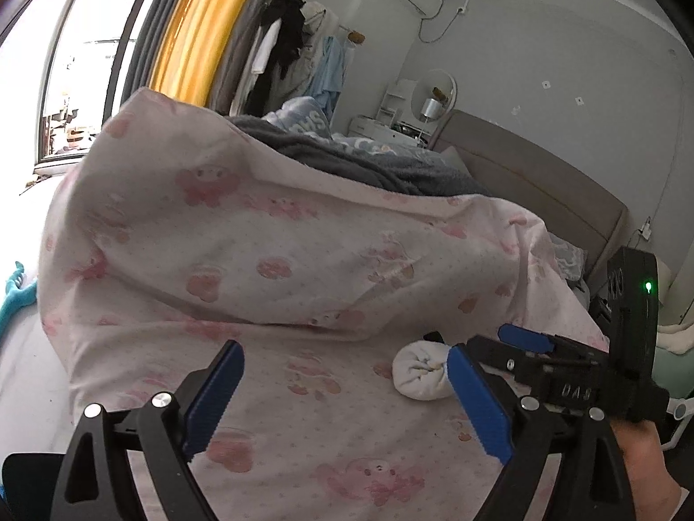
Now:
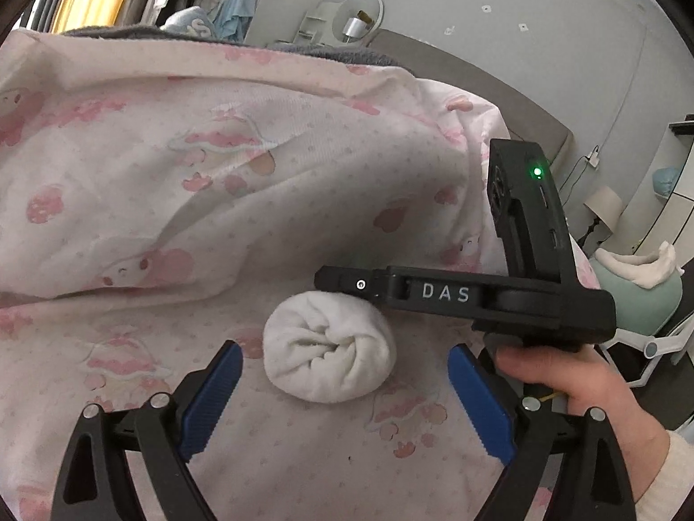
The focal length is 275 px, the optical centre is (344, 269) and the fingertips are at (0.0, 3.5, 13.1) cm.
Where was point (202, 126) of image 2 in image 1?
[377, 245]
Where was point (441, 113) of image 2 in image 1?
[505, 226]
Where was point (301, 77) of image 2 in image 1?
[422, 210]
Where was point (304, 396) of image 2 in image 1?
[414, 396]
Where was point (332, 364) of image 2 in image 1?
[431, 377]
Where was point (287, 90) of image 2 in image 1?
[415, 221]
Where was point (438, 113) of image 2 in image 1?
[503, 226]
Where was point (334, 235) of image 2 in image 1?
[436, 312]
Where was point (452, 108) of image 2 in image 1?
[513, 222]
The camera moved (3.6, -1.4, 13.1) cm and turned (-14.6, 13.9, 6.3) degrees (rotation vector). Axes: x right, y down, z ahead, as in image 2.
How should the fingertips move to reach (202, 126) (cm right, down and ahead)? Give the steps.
In image 1: (377, 245)
Lens distortion: too large to triangulate
Depth by eye ≈ 11.5 cm
Right of the camera ≈ -7.4 cm
Down from the camera ≈ -7.4 cm
From the fingertips = (right, down, depth) − fingertips = (-7.4, -7.4, 11.5) − (0.0, 3.5, 13.1) = (-7.4, -10.9, -1.6) cm
Between the fingers? no
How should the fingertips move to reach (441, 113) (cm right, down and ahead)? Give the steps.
In image 1: (505, 226)
Lens distortion: too large to triangulate
Depth by eye ≈ 23.3 cm
Right of the camera ≈ 9.9 cm
Down from the camera ≈ -15.8 cm
From the fingertips = (right, down, depth) − fingertips = (9.9, -15.8, 23.3) − (0.0, 3.5, 13.1) = (9.9, -19.3, 10.2) cm
Between the fingers? no
